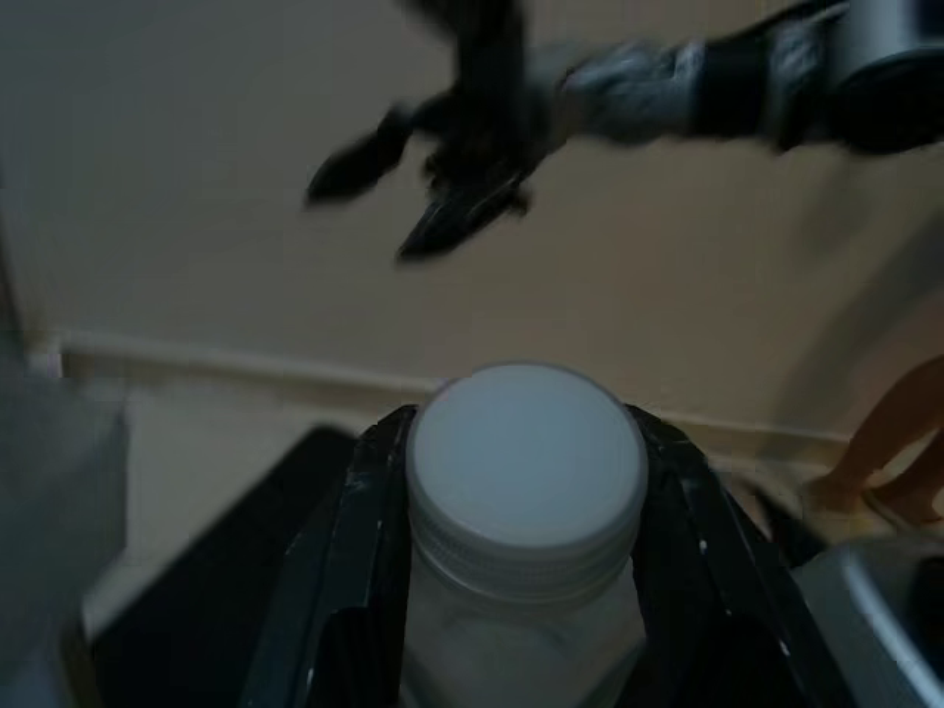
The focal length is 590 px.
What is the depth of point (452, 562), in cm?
7.9
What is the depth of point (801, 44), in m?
0.298
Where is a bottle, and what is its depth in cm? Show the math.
Position in the image: (525, 457)
Edge pixels: (413, 534), (634, 538)
Size in the image = √((634 − 413)² + (538 − 534)²) = 221 px
Actual size ≈ 3.0 cm
Distance = focal length × actual size / size in the image = 590 × 3.0 / 221 = 8.0 cm
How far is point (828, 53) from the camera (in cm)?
29.5
